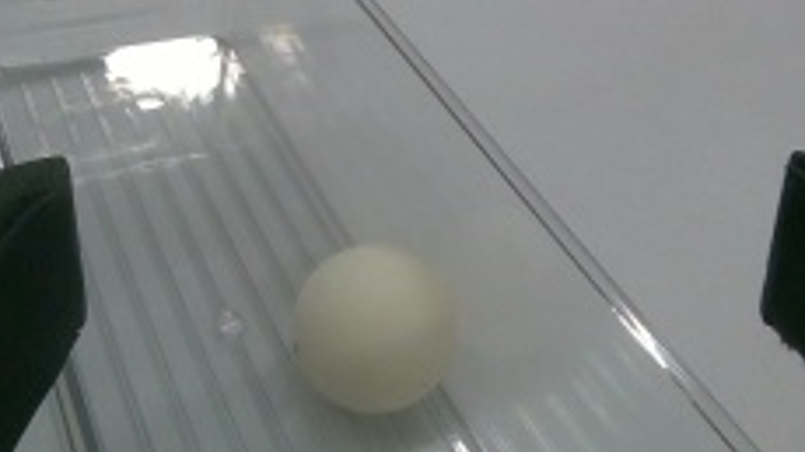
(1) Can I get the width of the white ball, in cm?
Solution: 3.9 cm
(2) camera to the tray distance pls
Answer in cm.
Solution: 28.7 cm
